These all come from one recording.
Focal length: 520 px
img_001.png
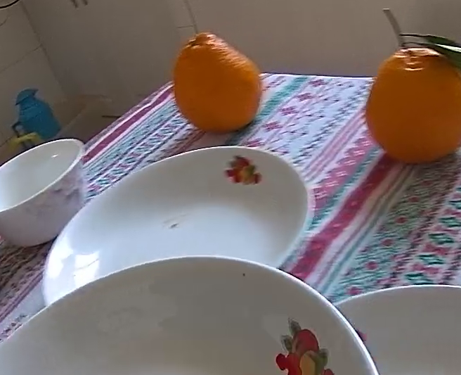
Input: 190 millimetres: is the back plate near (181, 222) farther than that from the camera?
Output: Yes
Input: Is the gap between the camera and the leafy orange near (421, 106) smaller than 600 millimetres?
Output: Yes
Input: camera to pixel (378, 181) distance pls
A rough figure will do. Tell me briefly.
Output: 363 millimetres from the camera.
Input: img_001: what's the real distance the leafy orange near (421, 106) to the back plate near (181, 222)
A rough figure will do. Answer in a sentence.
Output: The distance is about 189 millimetres.
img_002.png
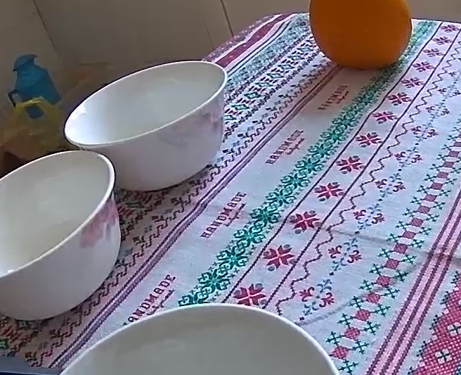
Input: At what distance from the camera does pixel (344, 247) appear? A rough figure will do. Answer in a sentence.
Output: Its depth is about 263 millimetres.
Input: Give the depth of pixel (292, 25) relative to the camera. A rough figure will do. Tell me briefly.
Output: Roughly 529 millimetres from the viewpoint.
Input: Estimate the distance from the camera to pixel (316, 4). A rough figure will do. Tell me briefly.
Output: 399 millimetres.
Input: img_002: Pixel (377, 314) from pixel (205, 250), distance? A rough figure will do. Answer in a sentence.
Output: I get 106 millimetres.
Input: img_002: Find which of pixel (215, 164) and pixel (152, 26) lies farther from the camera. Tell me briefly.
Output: Pixel (152, 26), I'd say.
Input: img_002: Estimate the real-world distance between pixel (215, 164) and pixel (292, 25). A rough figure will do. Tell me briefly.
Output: Looks like 242 millimetres.
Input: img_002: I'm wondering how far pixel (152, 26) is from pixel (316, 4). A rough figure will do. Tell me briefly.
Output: Somewhere around 1238 millimetres.
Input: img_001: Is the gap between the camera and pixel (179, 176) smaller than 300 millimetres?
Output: No
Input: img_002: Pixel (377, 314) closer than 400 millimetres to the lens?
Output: Yes
